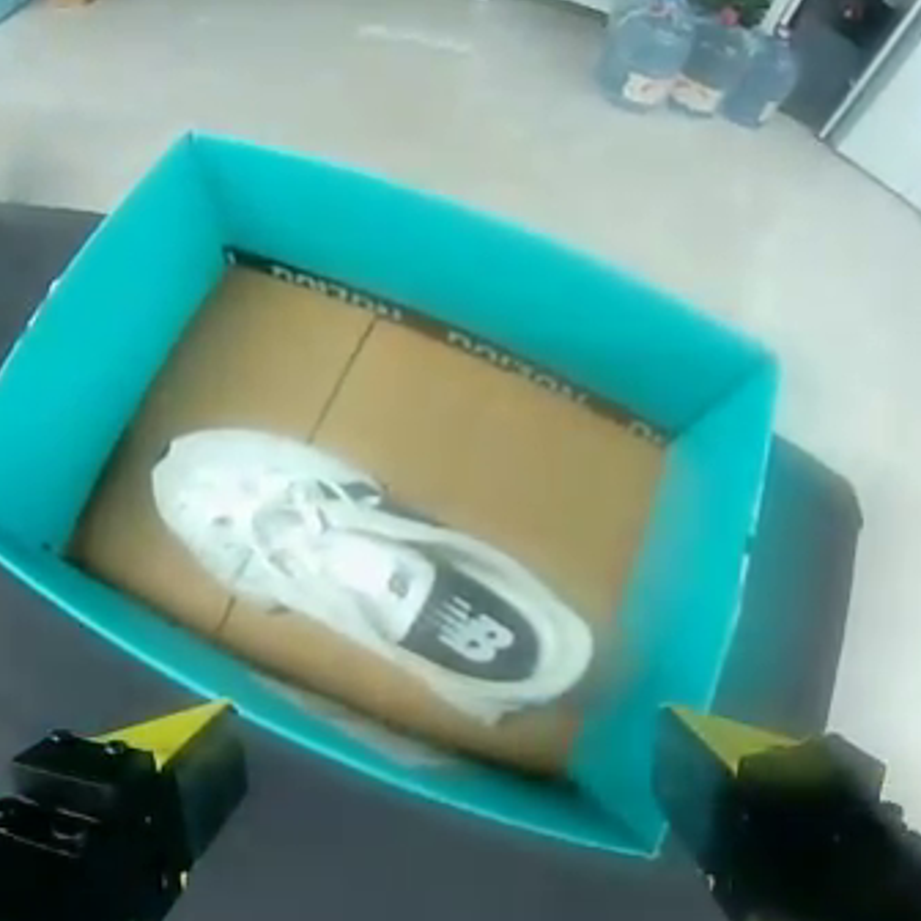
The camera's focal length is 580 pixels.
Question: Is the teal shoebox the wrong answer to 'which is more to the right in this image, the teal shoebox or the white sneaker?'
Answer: no

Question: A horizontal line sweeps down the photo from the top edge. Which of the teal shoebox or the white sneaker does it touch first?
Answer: the teal shoebox

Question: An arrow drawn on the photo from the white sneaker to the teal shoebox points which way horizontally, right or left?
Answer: right

